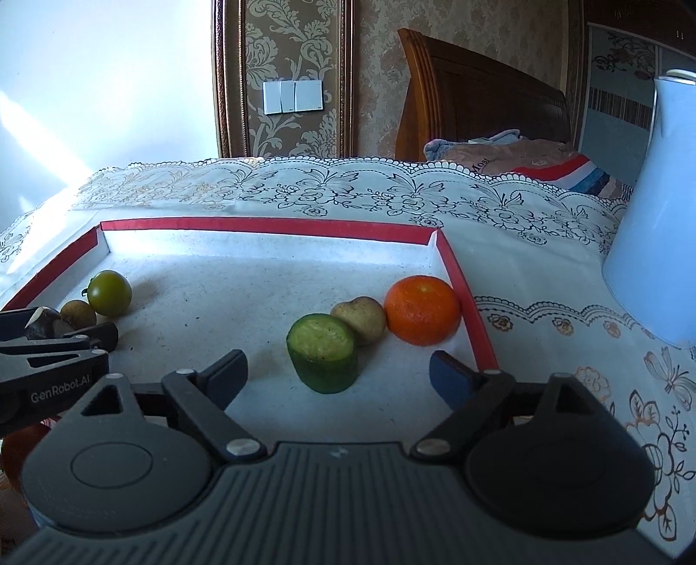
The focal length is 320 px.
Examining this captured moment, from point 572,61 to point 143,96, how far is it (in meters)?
2.847

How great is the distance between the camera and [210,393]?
98mm

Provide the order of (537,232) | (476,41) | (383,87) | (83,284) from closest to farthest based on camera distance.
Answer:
(83,284), (537,232), (383,87), (476,41)

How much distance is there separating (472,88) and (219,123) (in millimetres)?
972

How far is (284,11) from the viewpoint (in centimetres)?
62.2

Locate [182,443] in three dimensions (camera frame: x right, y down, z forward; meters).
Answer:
(-0.031, 0.034, 0.053)

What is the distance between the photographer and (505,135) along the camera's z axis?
1197 millimetres

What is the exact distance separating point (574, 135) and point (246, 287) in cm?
336.3

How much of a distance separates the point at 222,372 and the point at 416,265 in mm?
176

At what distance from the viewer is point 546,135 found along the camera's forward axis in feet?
5.064

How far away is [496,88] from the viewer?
3.787ft

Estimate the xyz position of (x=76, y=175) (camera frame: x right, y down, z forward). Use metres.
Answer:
(-0.665, -0.255, 0.601)

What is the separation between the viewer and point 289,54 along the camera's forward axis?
2.301 ft

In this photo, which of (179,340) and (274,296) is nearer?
(179,340)

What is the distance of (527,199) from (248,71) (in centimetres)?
68.6

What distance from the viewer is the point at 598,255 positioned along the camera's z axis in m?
0.279

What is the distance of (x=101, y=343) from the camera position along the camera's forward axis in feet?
0.492

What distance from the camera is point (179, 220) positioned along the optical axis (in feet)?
0.827

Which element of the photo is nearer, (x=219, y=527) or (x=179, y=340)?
(x=219, y=527)

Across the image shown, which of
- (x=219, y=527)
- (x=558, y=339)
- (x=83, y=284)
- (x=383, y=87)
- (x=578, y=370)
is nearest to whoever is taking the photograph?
(x=219, y=527)

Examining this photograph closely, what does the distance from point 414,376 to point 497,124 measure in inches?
56.18

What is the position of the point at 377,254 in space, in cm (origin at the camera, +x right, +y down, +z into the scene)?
(3.0, -1.6, 24.6)

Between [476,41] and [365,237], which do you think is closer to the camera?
[365,237]
